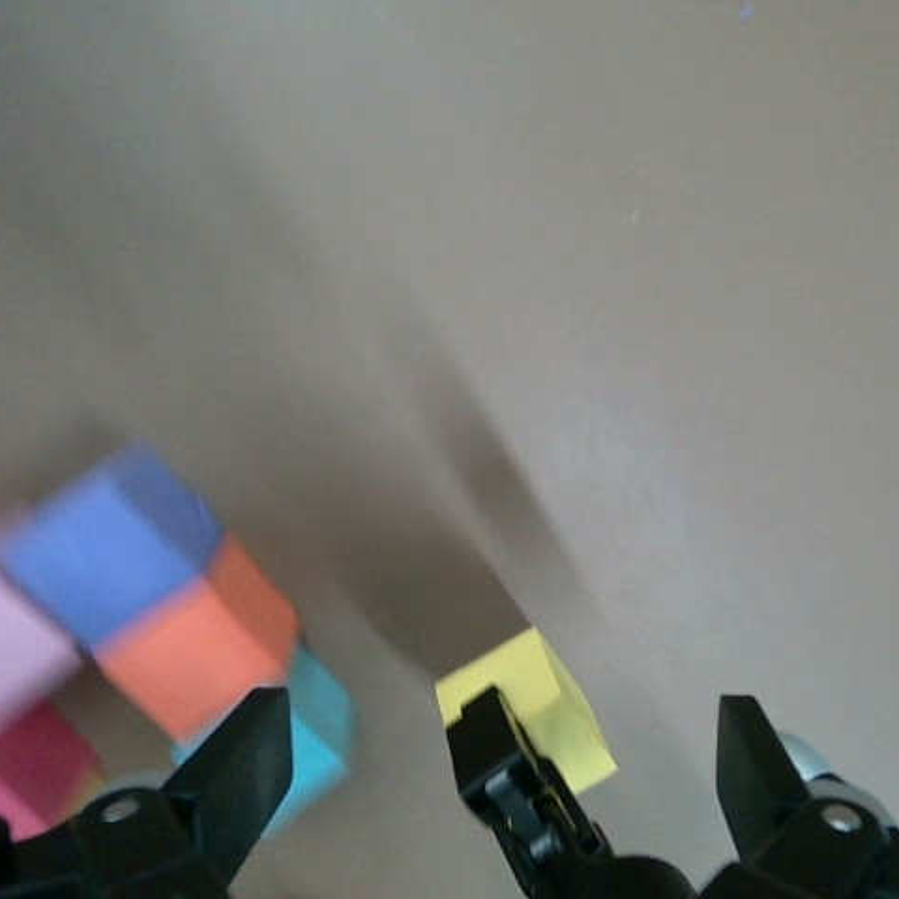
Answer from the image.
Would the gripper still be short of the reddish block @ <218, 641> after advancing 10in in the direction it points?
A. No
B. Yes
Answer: A
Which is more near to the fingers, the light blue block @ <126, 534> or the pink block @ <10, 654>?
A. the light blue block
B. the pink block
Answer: A
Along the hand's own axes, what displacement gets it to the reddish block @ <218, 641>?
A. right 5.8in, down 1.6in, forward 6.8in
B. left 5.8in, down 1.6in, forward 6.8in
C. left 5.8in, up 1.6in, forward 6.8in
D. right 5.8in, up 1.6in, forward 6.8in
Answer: B
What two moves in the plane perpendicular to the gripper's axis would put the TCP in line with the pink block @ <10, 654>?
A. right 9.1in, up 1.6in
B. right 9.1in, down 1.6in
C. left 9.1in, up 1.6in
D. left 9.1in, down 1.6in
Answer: D
